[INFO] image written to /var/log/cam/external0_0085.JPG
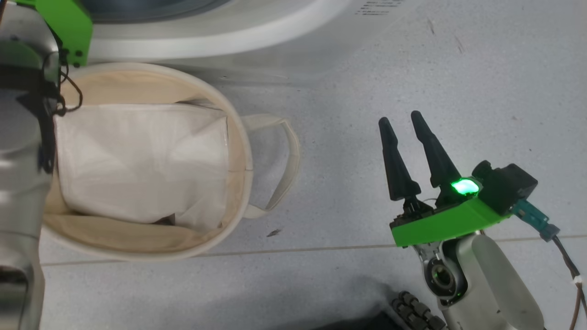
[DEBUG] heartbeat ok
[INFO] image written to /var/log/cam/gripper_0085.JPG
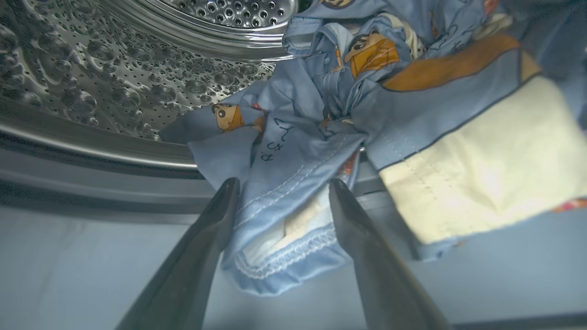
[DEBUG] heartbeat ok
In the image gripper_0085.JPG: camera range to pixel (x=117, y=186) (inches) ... 4.8
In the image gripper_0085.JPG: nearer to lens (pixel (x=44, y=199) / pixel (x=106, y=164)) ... pixel (x=44, y=199)
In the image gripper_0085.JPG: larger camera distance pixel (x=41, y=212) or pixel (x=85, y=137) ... pixel (x=85, y=137)
